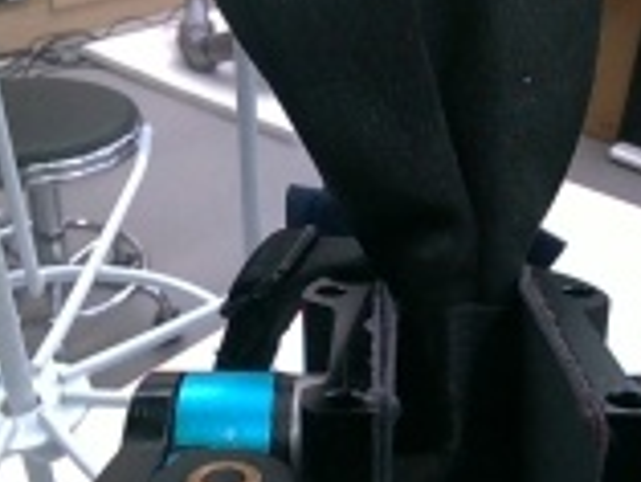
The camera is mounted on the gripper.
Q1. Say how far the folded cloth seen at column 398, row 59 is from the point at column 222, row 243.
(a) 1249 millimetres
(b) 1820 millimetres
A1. b

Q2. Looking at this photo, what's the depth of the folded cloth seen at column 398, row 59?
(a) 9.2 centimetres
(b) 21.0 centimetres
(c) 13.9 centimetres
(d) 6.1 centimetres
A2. a

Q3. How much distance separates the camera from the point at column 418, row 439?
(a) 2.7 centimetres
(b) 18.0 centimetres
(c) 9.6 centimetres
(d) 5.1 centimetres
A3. c

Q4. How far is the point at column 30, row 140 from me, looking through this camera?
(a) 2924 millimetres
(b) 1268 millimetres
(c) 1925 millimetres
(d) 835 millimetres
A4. b

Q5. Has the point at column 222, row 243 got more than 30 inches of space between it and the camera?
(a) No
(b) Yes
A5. b

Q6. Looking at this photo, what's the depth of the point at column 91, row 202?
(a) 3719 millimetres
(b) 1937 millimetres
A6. b

